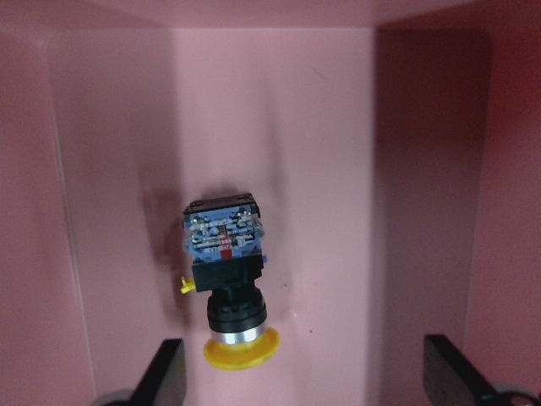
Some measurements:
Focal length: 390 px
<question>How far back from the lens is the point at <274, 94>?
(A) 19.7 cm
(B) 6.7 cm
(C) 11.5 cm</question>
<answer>(A)</answer>
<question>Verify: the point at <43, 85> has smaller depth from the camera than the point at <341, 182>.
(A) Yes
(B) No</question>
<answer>(A)</answer>
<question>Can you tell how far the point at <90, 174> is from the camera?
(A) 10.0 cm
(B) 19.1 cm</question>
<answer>(B)</answer>
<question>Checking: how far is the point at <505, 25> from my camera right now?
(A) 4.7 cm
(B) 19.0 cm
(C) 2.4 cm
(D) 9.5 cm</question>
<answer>(B)</answer>
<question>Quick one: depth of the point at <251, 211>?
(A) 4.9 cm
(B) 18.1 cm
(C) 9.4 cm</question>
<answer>(B)</answer>
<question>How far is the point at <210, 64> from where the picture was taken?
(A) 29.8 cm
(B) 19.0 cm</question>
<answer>(B)</answer>
